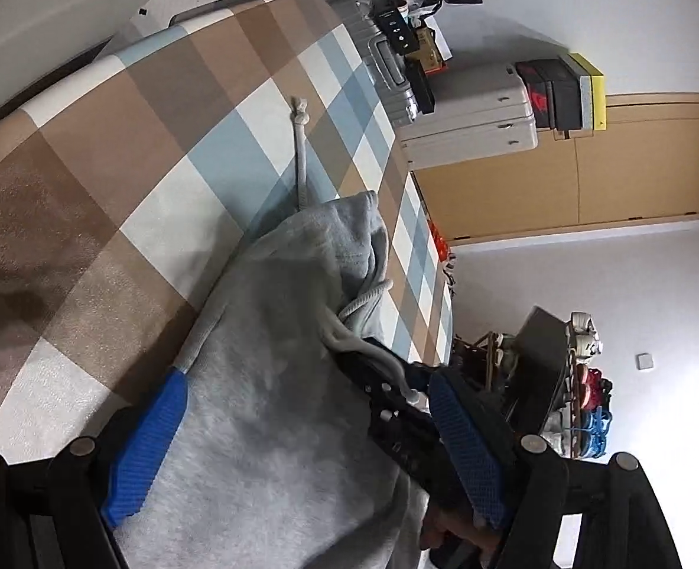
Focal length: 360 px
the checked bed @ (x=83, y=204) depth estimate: 12.4 centimeters
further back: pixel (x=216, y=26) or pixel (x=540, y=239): pixel (x=540, y=239)
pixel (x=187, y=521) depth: 13.4 centimeters
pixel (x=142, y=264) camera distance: 15.3 centimeters
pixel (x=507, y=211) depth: 221.3 centimeters
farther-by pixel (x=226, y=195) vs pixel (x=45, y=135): 10.6 centimeters
